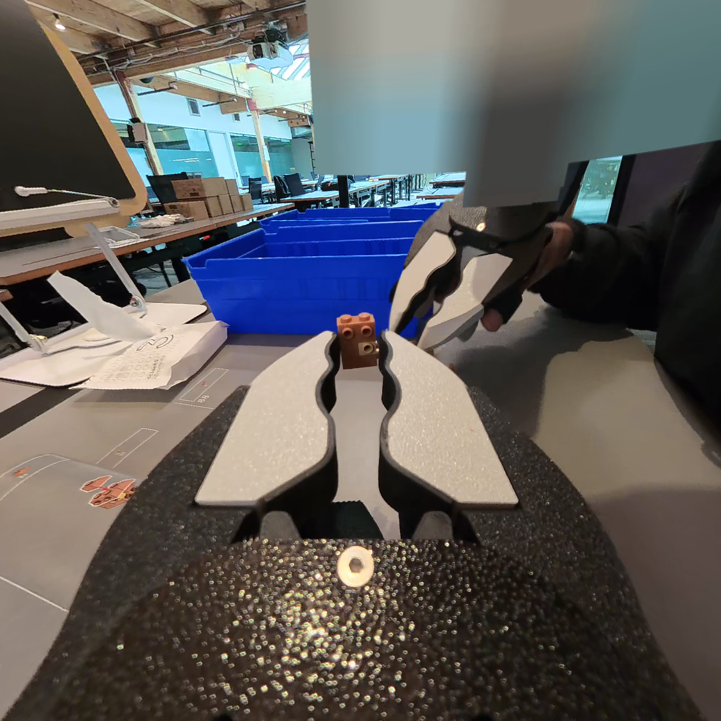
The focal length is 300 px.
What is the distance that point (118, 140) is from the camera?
1.494 feet

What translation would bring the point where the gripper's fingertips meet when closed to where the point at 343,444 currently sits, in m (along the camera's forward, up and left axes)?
(0.092, -0.076, 0.012)

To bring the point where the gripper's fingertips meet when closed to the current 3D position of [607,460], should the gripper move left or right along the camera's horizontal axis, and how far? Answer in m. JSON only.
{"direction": "right", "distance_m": 0.170}

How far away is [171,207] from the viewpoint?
7.688ft

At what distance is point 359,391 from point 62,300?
1972 mm

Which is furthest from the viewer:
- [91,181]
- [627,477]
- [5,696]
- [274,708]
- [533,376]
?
[91,181]

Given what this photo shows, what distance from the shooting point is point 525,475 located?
68 mm

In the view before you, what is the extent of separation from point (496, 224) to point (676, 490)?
207 mm

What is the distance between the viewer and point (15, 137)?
35.9 centimetres

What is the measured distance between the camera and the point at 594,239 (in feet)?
0.97

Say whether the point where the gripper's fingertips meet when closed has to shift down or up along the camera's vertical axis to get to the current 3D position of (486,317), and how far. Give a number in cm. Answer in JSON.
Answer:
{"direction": "up", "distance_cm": 2.2}

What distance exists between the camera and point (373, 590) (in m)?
0.05

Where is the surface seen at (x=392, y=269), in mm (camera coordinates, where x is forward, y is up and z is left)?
(318, 96, -34)

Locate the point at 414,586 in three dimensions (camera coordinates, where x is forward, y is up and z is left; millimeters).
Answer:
(47, -35, -8)

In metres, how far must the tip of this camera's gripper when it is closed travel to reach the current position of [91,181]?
0.52

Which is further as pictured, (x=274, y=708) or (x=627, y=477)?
(x=627, y=477)

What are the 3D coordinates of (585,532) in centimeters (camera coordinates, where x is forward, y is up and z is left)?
(5.7, -3.3, -4.3)

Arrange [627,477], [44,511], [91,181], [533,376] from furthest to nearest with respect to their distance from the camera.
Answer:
[91,181], [533,376], [627,477], [44,511]

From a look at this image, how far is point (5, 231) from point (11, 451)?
0.27 metres

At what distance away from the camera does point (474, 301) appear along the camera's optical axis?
21.2cm

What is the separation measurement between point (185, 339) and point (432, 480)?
13.78 inches

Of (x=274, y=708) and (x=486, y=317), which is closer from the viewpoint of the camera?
(x=274, y=708)

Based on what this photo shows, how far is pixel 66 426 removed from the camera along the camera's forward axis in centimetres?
27.4

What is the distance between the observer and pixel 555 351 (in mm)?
325

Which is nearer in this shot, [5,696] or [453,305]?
[5,696]

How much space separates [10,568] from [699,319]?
1.530 ft

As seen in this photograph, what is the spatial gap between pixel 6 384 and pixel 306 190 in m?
5.37
